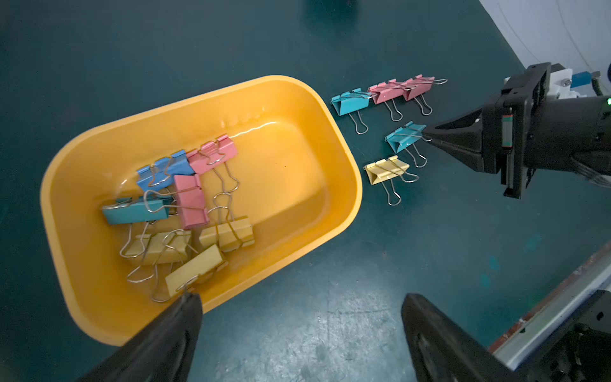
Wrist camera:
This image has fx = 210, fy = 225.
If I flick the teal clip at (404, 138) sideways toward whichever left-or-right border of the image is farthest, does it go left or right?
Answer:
Left.
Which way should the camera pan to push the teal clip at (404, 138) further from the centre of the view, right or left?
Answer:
Left.
